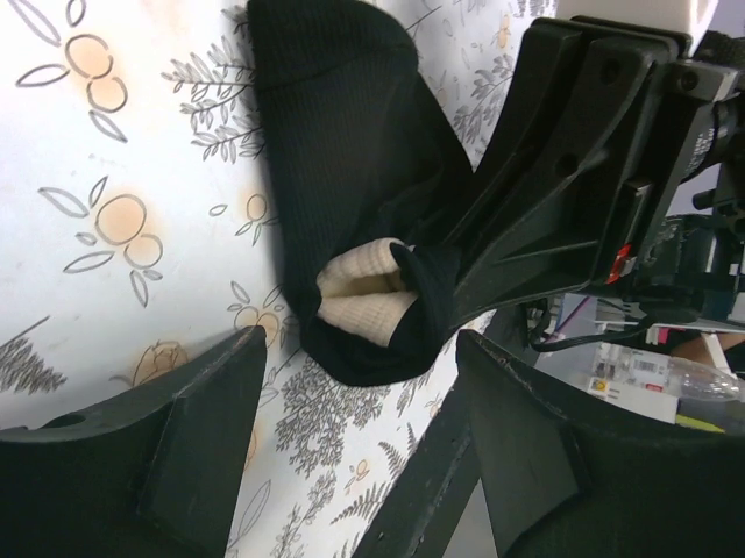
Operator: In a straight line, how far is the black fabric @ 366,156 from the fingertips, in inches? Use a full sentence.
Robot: Right now, the black fabric @ 366,156 is 2.5 in from the gripper tips.
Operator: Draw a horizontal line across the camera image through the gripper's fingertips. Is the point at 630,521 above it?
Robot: No.
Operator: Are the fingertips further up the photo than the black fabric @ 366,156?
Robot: No.
